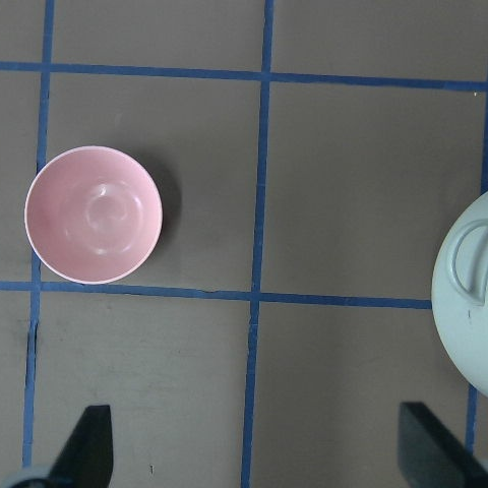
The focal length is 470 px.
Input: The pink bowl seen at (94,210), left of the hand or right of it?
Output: Left.
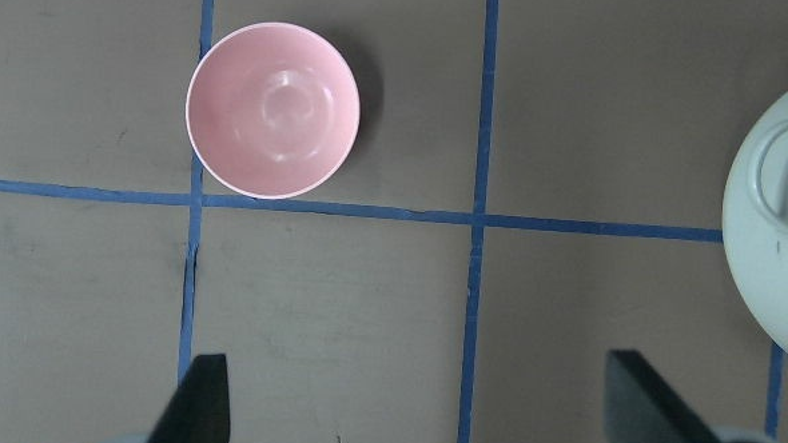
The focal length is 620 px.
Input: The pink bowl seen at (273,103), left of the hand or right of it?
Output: Left.
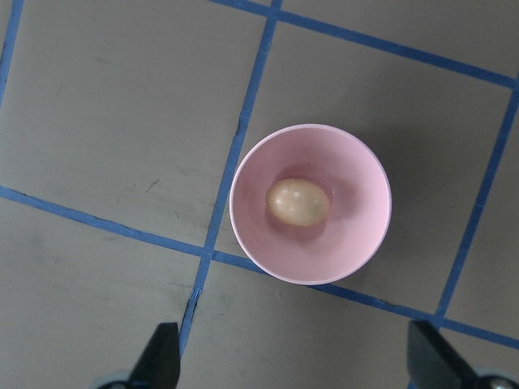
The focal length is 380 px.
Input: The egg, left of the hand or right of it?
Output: Right.
